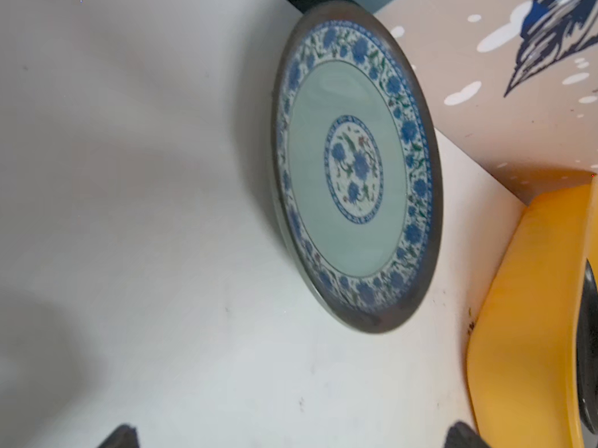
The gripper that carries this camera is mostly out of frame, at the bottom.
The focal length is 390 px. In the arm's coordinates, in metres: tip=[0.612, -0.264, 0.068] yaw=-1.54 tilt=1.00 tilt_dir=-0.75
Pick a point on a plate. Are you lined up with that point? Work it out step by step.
Plate: at (358, 194)
Going straight down, the gripper lands at: (184, 410)
Error right in the picture ≈ 0.098 m
Error up in the picture ≈ 0.083 m
Picture right, in the arm's axes = (cos(yaw), sin(yaw)) = (cos(-1.54), sin(-1.54)) = (0.031, -1.000)
Picture up, in the arm's axes = (-sin(yaw), cos(yaw)) = (1.000, 0.031)
Move = error right · picture right + error up · picture up = 0.098 · (0.031, -1.000) + 0.083 · (1.000, 0.031) = (0.086, -0.095) m
New position = tip + move = (0.612, -0.264) + (0.086, -0.095) = (0.698, -0.359) m
Length of the move = √(0.086² + (-0.095)²) = 0.128 m
Lined up (within 0.02 m)? 0.128 ≥ 0.02, so no
